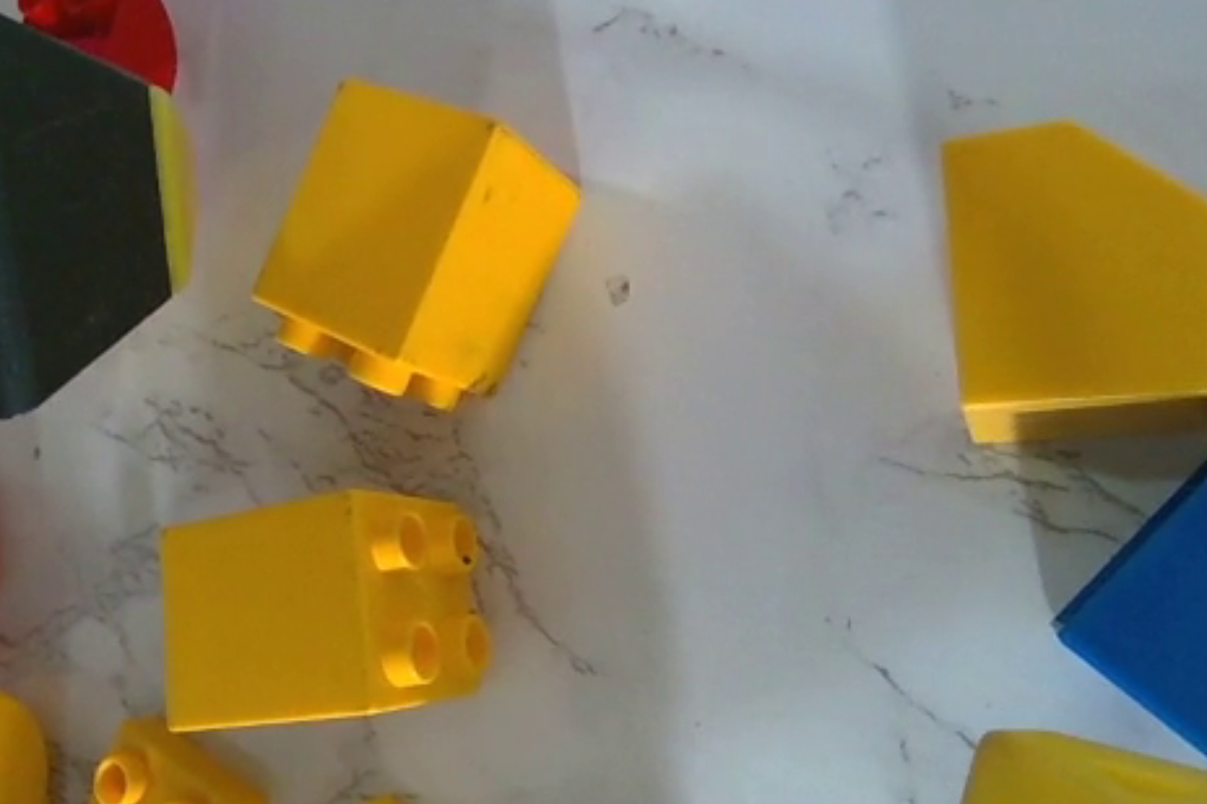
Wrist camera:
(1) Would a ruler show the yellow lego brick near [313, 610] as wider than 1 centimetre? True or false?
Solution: True
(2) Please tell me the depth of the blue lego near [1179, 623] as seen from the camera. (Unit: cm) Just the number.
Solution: 10
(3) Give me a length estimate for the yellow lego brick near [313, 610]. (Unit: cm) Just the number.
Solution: 5
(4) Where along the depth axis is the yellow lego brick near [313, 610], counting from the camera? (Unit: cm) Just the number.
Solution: 15
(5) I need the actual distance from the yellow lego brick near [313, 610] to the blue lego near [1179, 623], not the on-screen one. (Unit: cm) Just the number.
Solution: 10
